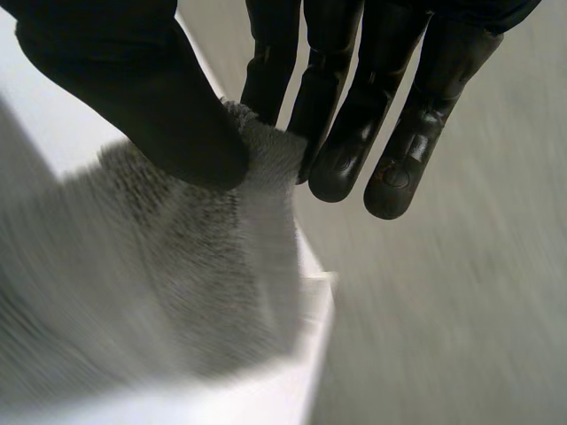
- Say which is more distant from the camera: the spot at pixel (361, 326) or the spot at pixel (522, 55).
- The spot at pixel (361, 326)
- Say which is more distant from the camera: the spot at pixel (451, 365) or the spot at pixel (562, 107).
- The spot at pixel (451, 365)
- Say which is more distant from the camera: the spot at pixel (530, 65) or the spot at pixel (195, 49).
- The spot at pixel (195, 49)
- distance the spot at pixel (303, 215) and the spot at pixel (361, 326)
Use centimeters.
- 24.9cm
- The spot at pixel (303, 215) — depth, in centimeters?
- 65.3cm
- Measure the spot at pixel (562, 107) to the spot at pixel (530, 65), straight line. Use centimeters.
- 7.7cm
